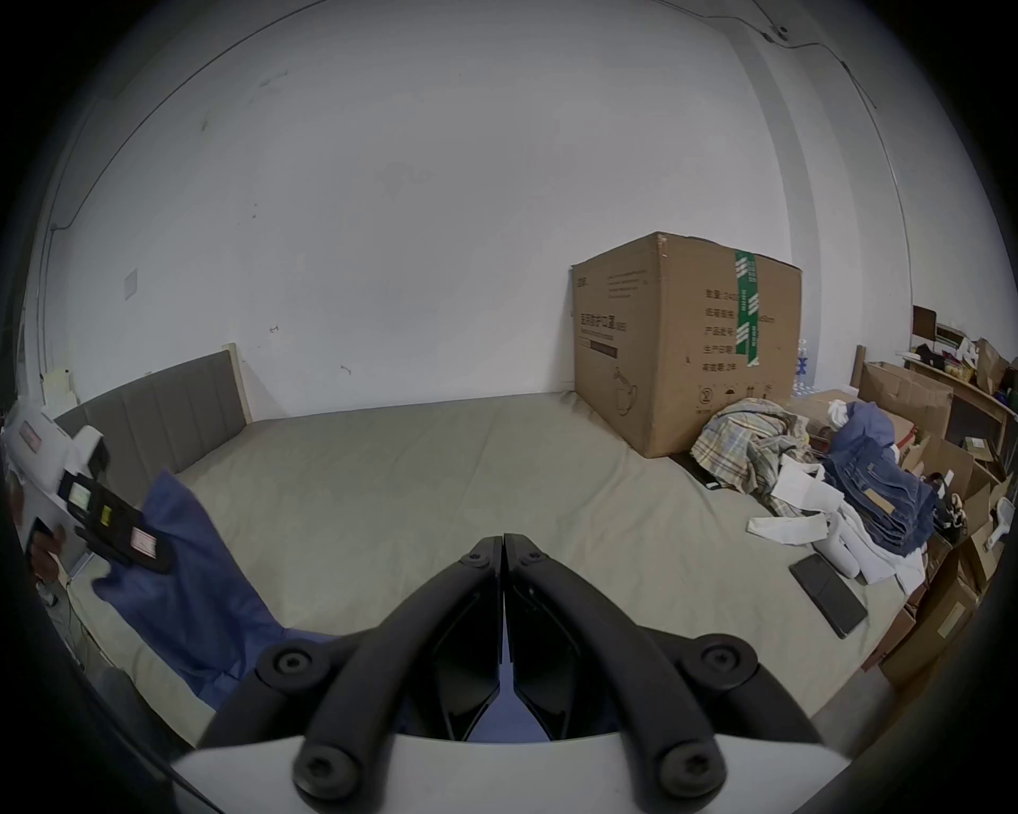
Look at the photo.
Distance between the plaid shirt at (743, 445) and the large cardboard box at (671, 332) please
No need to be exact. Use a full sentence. Going straight from the plaid shirt at (743, 445) to the large cardboard box at (671, 332) covers 28 centimeters.
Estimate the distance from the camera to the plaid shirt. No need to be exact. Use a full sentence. From the lens, the plaid shirt is about 48 centimeters away.
